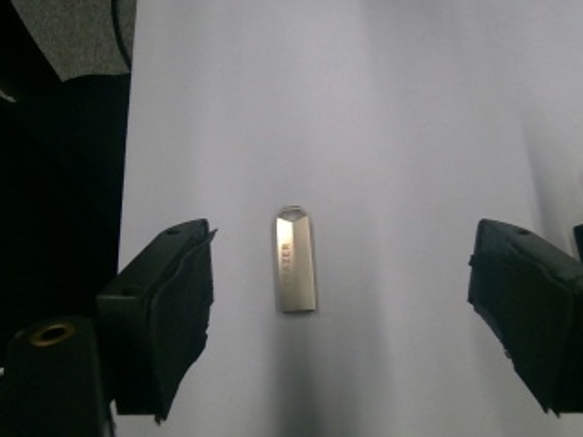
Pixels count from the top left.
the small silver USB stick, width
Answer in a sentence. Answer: The small silver USB stick has a width of 1.3 cm.
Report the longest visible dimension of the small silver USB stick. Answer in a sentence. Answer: Along its longest axis, the small silver USB stick measures 3.9 cm.
